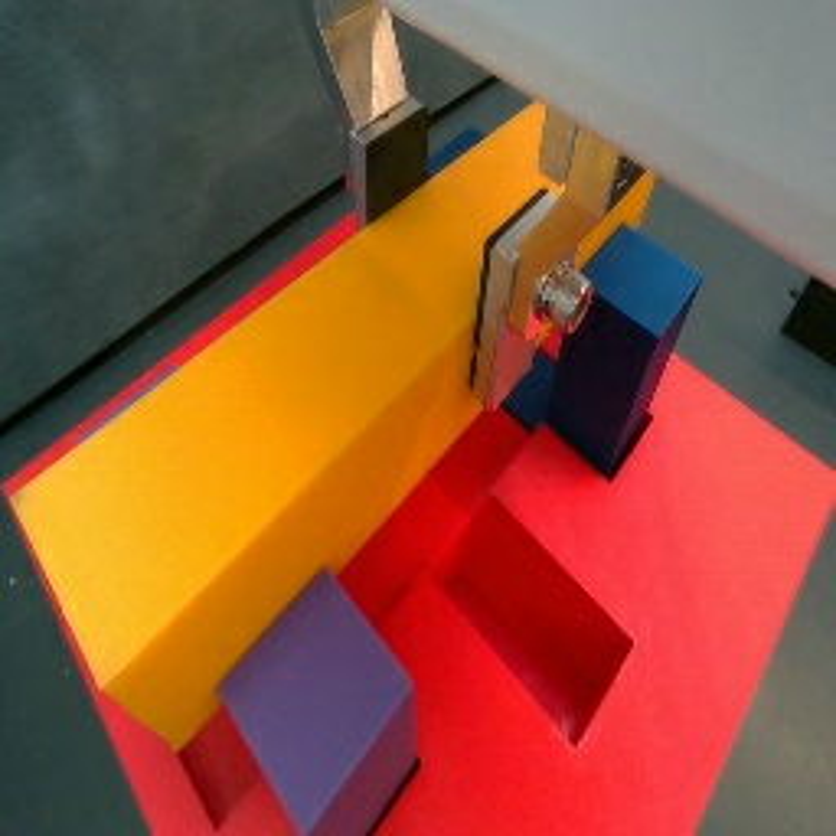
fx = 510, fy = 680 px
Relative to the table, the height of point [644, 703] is 0.052 m.
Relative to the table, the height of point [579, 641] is 0.031 m.
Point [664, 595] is 0.053 m above the table.
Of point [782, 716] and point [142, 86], point [782, 716] is lower.
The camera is 0.217 m above the table.
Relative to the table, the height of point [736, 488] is 0.053 m.
